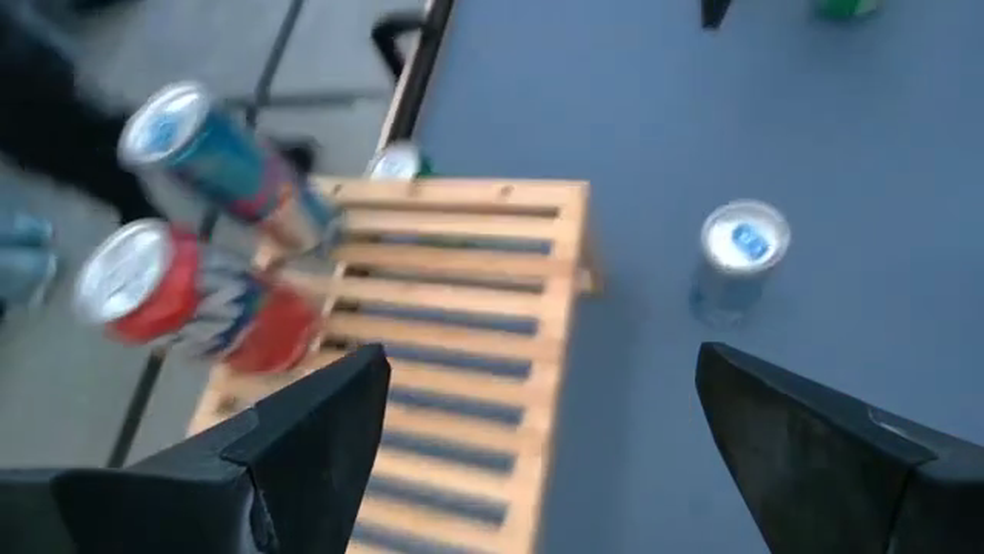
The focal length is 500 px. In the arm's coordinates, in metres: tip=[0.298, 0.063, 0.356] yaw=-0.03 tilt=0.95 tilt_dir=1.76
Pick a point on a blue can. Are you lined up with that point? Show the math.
Blue can: at (223, 154)
Going straight down, the gripper lands at: (636, 533)
Offset right in the picture ≈ -0.183 m
Offset up in the picture ≈ 0.165 m
Picture right, in the arm's axes = (cos(yaw), sin(yaw)) = (cos(-0.03), sin(-0.03)) = (1.000, -0.030)
Picture up, in the arm's axes = (-sin(yaw), cos(yaw)) = (0.030, 1.000)
Move = offset right × picture right + offset up × picture up = -0.183 × (1.000, -0.030) + 0.165 × (0.030, 1.000) = (-0.178, 0.170) m
New position = tip + move = (0.298, 0.063) + (-0.178, 0.170) = (0.120, 0.233) m
Length of the move = √((-0.178)² + 0.170²) = 0.246 m
Lined up (within 0.02 m)? 0.246 ≥ 0.02, so no
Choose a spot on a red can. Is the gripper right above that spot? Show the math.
Red can: at (169, 300)
Going straight down, the gripper lands at: (636, 533)
Offset right in the picture ≈ -0.193 m
Offset up in the picture ≈ 0.078 m
Picture right, in the arm's axes = (cos(yaw), sin(yaw)) = (cos(-0.03), sin(-0.03)) = (1.000, -0.030)
Picture up, in the arm's axes = (-sin(yaw), cos(yaw)) = (0.030, 1.000)
Move = offset right × picture right + offset up × picture up = -0.193 × (1.000, -0.030) + 0.078 × (0.030, 1.000) = (-0.191, 0.084) m
New position = tip + move = (0.298, 0.063) + (-0.191, 0.084) = (0.107, 0.147) m
Length of the move = √((-0.191)² + 0.084²) = 0.209 m
Lined up (within 0.02 m)? 0.209 ≥ 0.02, so no
